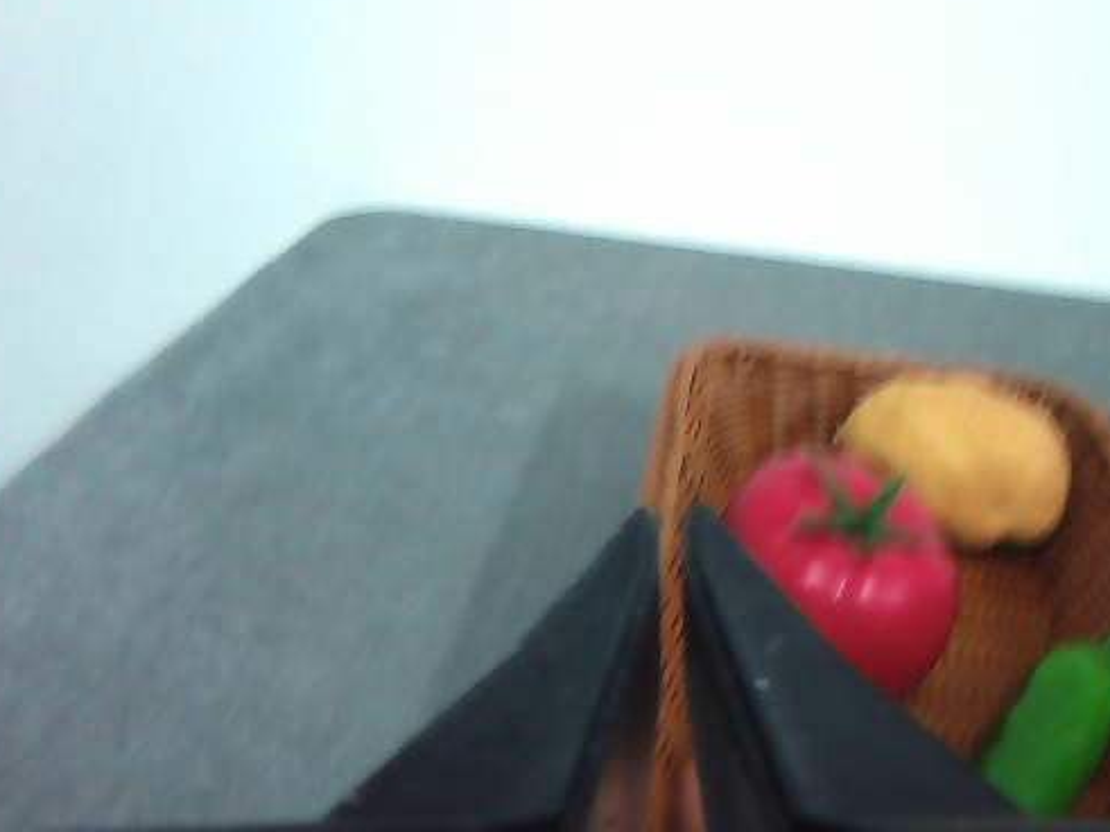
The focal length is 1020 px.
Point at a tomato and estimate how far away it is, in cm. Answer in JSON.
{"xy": [848, 564], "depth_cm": 32.2}
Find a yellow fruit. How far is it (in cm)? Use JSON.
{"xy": [961, 460], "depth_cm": 41.4}
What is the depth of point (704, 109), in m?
0.735
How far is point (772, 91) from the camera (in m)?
0.727
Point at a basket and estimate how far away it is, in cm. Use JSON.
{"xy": [713, 428], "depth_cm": 45.8}
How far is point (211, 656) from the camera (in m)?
0.356
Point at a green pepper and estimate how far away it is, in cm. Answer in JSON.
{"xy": [1056, 726], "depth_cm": 31.5}
